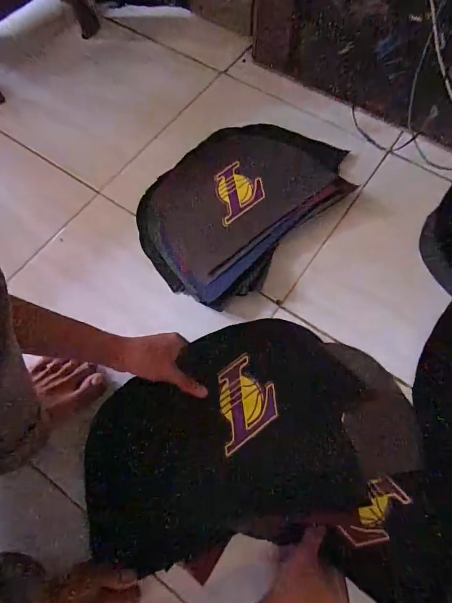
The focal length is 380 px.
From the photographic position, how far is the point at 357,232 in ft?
2.210

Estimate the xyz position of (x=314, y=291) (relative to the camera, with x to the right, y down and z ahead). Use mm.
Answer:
(148, -17, 642)

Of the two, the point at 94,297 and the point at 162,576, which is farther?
the point at 94,297

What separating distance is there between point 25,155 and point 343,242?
0.647 m

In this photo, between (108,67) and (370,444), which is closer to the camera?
(370,444)

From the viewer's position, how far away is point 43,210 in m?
0.695

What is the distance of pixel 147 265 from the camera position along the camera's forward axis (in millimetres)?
654

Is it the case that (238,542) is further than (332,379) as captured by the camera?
No

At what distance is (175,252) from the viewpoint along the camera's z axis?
659 mm

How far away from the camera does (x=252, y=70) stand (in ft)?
2.726

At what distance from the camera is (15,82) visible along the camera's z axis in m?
0.898

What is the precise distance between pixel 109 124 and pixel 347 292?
72.2 cm

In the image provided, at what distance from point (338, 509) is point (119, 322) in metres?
0.426

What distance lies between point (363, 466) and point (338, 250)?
34.9 cm

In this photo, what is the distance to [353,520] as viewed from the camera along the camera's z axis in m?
0.487

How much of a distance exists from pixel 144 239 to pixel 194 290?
5.17 inches

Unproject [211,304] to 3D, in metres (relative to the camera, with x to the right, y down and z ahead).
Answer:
(-0.023, 0.004, 0.628)

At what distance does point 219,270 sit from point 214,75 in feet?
1.684

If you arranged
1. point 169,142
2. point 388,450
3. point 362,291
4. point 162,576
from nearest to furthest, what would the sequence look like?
point 162,576, point 388,450, point 362,291, point 169,142

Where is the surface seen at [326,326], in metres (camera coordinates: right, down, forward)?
(0.160, 0.040, 0.606)

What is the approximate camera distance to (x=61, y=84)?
0.912 m

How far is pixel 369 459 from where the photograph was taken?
523 mm

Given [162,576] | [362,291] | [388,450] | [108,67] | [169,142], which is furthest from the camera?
[169,142]
